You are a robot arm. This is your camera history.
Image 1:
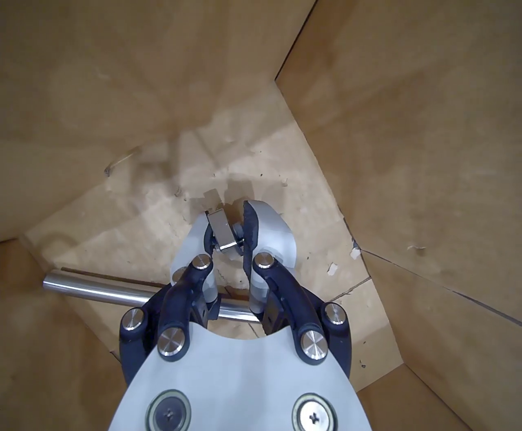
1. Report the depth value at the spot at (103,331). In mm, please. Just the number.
158
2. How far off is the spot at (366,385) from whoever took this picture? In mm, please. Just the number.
191
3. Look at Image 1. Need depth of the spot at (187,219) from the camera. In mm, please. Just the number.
148
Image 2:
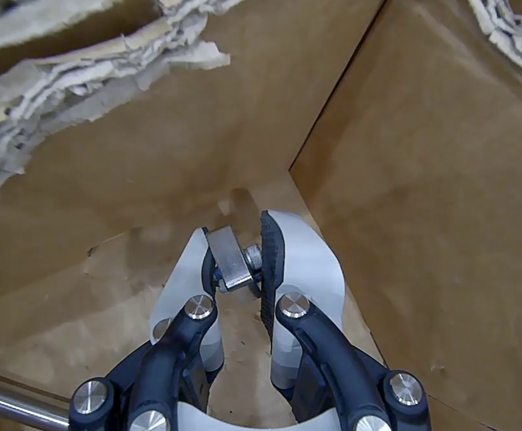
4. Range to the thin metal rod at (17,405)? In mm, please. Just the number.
160
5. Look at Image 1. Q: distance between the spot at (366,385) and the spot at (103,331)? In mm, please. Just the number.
257
